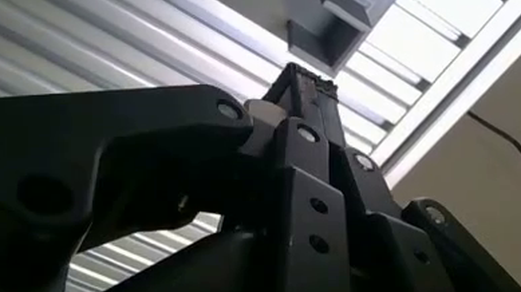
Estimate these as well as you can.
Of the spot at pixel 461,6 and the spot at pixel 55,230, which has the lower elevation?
spot at pixel 461,6

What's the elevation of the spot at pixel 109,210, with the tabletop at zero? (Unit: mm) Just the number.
249

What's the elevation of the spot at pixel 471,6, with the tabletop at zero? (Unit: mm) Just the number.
0

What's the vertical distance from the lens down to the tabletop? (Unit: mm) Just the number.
318

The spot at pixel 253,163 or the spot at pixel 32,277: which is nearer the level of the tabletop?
spot at pixel 253,163

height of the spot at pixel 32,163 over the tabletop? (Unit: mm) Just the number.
261

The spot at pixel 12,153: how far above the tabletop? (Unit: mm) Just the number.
260

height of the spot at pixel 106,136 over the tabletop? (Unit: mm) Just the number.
249

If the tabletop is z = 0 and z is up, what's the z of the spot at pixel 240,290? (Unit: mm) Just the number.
268

